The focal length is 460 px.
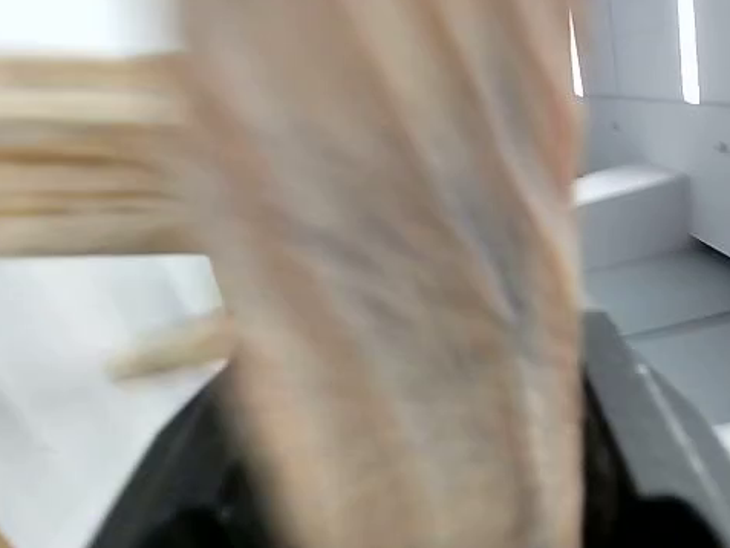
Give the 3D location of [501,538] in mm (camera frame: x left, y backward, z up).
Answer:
(-17, -58, -33)

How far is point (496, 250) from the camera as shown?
2.28 inches

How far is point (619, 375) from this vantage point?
0.06 meters

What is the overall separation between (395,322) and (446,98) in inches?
1.13

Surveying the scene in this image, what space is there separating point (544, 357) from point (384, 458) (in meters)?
0.02

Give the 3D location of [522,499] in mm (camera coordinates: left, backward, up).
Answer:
(-20, -57, -28)

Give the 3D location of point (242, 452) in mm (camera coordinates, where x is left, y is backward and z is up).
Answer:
(16, -62, -23)

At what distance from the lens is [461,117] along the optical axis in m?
0.06

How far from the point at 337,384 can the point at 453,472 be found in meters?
0.02

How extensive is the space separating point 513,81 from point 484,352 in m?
0.04

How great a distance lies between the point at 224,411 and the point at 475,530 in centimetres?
3.6

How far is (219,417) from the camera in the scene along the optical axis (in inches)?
2.51

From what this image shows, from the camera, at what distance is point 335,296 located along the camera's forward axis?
0.06 meters

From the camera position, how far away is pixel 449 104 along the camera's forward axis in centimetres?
5.7

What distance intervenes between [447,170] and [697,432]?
4.4cm

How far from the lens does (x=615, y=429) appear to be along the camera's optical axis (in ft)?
0.17

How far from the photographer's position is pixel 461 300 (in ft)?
0.19

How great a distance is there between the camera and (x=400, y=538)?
5.9cm
